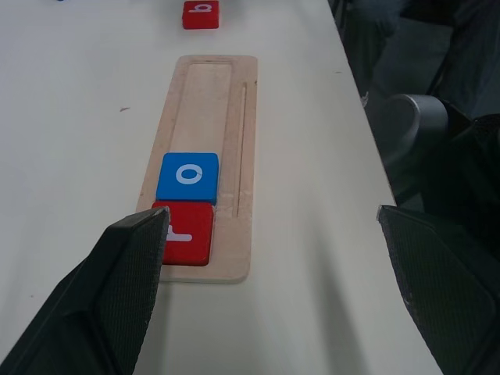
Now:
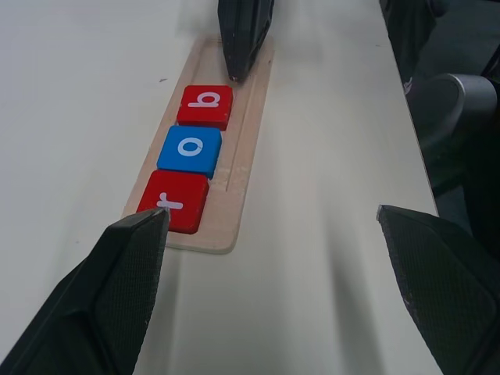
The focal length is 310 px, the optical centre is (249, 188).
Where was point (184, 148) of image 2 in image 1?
[183, 175]
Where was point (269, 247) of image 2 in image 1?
[283, 272]
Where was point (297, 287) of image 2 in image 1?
[318, 312]
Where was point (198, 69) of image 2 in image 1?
[184, 91]
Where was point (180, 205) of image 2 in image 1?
[189, 237]
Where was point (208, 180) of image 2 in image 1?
[213, 208]
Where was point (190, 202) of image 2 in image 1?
[198, 233]
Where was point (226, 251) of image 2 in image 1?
[240, 280]
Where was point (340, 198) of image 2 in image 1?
[344, 217]
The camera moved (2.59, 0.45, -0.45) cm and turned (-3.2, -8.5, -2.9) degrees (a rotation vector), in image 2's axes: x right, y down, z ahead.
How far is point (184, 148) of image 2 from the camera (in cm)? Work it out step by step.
Match in image 1: (183, 175)
Lens distortion: small
Without the rotation = (183, 175) rotated by (3.2, 8.5, 2.9) degrees = (231, 156)
Parallax in x = 231 - 184 = 47 px
Pixels from centre = 231 - 249 = -18 px
Depth = (focal length * move right - pixels from centre * move ahead) / parallax = (310 * 2.59 - (-18) * (-0.45)) / 47 = (802.9 - 8.1) / 47 = 794.8 / 47 = 16.9 cm
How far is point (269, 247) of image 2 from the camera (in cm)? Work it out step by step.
Match in image 1: (283, 272)
Lens distortion: small
Without the rotation = (283, 272) rotated by (3.2, 8.5, 2.9) degrees = (326, 258)
Parallax in x = 326 - 269 = 57 px
Pixels from centre = 326 - 249 = 77 px
Depth = (focal length * move right - pixels from centre * move ahead) / parallax = (310 * 2.59 - 77 * (-0.45)) / 57 = (802.9 - (-34.65)) / 57 = 837.55 / 57 = 14.7 cm
